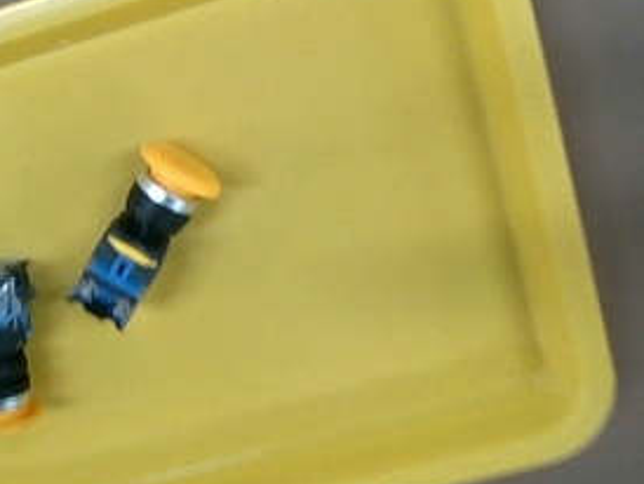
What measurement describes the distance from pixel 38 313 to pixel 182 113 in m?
0.120

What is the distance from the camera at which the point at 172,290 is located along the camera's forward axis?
0.427 m

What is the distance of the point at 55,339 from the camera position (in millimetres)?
433

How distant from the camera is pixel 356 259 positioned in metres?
0.426

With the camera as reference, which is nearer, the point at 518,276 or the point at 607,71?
the point at 607,71

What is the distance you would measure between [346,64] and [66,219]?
0.482 feet

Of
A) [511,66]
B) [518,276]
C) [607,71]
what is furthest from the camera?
[518,276]

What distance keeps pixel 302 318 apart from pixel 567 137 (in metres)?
0.145

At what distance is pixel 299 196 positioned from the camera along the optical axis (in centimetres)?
41.6

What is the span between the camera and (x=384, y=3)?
0.392m

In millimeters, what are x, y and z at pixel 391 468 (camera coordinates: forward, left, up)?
(437, -31, -106)

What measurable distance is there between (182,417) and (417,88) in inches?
7.65

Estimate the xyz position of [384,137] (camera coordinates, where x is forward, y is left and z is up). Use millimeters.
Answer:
(409, -27, 47)

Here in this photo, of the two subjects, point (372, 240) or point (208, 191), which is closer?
point (208, 191)

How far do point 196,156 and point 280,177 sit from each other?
0.040 m

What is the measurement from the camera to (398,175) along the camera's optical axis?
0.415 metres

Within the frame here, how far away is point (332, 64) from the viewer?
1.307 ft

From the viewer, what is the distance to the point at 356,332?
437 millimetres

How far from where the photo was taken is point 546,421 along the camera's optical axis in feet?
1.422

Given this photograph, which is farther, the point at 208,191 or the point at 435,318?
the point at 435,318

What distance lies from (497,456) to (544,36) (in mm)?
191

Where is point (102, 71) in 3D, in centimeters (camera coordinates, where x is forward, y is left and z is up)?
(39.5, 9.8, 7.6)

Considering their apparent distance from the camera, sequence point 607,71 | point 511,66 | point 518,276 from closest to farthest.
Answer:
point 511,66 < point 607,71 < point 518,276
